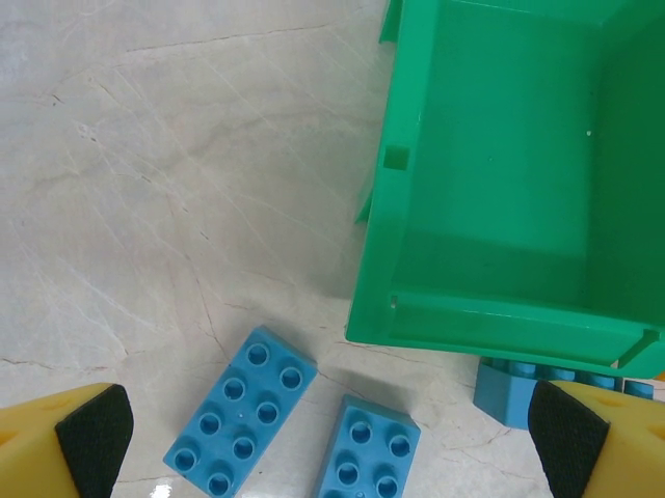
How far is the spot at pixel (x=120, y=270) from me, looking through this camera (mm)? 186
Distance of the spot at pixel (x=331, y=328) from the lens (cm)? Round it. 18
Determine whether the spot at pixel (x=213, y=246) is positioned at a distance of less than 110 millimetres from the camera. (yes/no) No
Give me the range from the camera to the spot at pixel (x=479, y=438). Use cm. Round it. 18
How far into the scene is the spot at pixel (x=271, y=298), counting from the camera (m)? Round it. 0.19
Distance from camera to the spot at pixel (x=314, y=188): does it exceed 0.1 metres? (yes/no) Yes
